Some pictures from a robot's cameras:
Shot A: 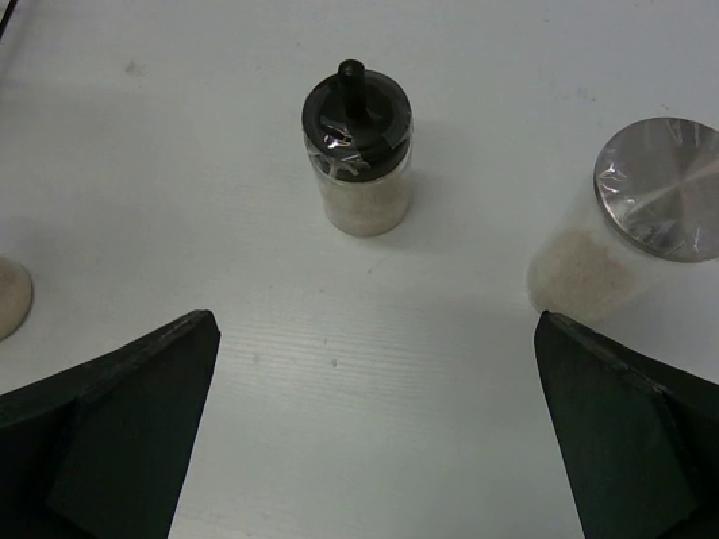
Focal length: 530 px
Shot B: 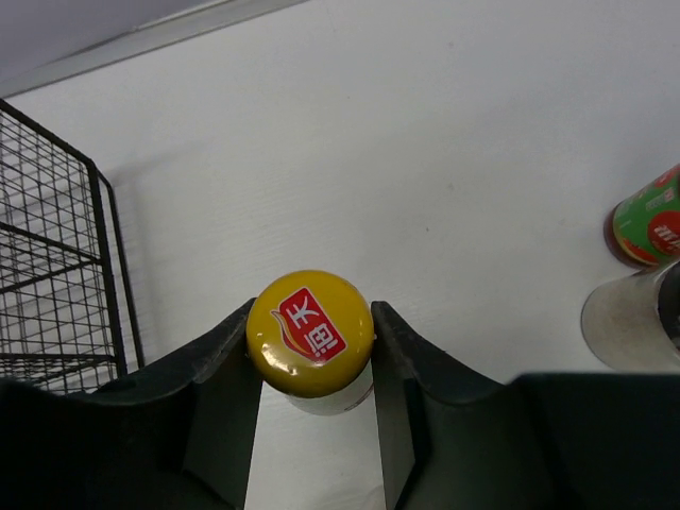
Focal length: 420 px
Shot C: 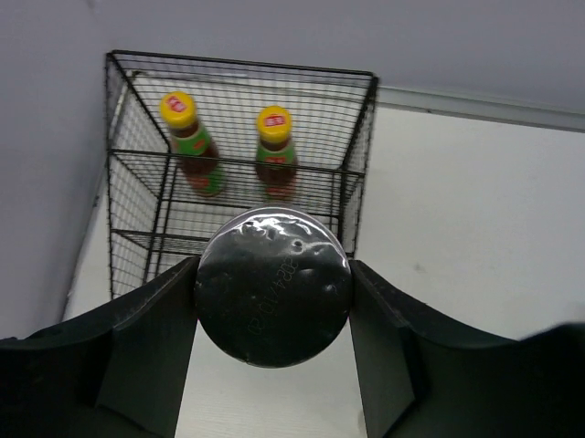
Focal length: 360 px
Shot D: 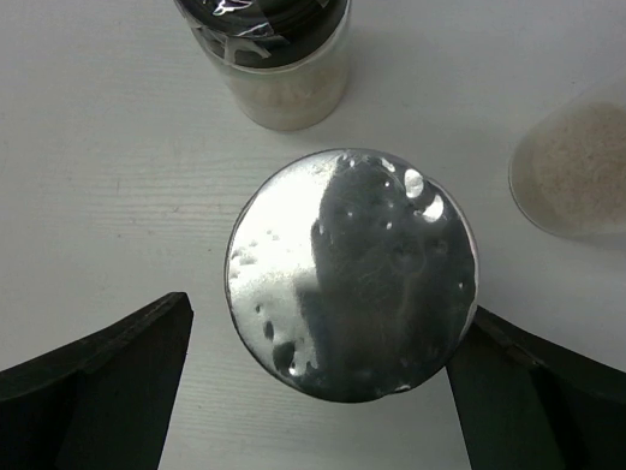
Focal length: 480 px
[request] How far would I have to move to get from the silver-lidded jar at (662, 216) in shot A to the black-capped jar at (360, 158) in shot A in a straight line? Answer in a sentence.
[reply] It comes to 148 millimeters.
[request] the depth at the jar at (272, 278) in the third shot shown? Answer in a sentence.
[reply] I'd say 123 millimeters.
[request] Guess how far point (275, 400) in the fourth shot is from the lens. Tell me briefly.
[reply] 249 millimeters.
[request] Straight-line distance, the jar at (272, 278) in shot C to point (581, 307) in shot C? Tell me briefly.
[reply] Looks like 578 millimeters.
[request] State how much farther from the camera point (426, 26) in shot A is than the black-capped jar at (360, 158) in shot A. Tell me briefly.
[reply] 155 millimeters.
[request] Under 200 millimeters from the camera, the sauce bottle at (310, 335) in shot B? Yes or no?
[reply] Yes
